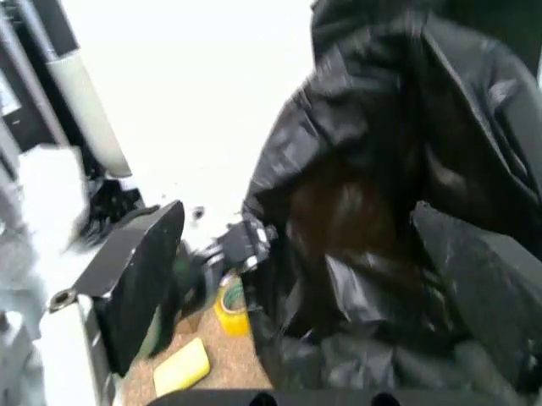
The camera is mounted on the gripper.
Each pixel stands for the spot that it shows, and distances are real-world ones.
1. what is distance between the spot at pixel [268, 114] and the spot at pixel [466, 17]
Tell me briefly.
Somewhere around 34.9 cm.
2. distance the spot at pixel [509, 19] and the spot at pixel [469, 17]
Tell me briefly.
The distance is about 4.3 cm.
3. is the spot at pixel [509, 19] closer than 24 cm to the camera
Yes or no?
no
